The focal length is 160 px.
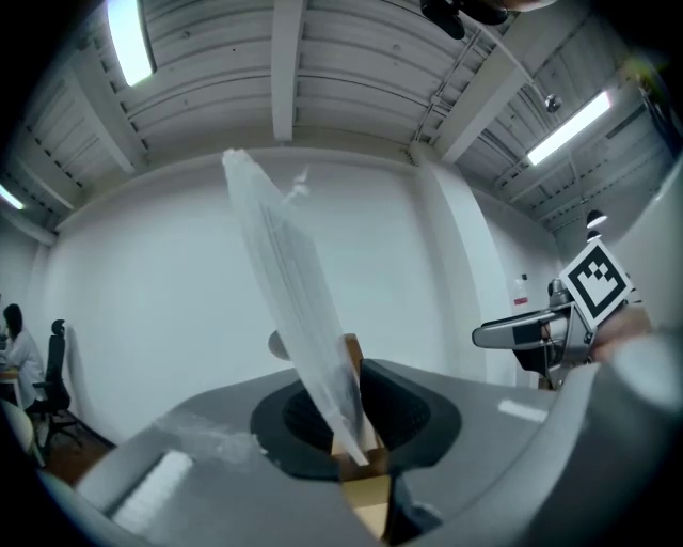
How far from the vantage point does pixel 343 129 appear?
1.275m

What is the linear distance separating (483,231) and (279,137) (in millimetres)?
1949

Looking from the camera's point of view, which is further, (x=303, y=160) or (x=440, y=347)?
(x=303, y=160)

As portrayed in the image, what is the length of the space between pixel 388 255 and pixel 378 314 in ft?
1.389

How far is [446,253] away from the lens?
1194mm

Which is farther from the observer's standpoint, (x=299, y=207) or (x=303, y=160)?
(x=303, y=160)

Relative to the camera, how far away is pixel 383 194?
4.194ft

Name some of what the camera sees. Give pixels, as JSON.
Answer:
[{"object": "card stand", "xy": [298, 330]}]

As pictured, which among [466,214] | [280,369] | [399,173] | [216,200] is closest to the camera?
[280,369]

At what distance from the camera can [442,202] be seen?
1184 mm

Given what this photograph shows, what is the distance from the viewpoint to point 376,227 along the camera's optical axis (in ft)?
3.825

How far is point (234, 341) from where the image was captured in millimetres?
767

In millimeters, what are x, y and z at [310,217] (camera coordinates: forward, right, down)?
(1064, -251, -415)

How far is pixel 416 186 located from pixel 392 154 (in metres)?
0.410

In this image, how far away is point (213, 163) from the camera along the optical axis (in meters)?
1.007

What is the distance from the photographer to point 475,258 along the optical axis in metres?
1.030

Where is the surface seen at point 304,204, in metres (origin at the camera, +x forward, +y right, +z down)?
(1.083, -0.299, -0.524)

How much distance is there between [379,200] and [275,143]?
1.013 meters
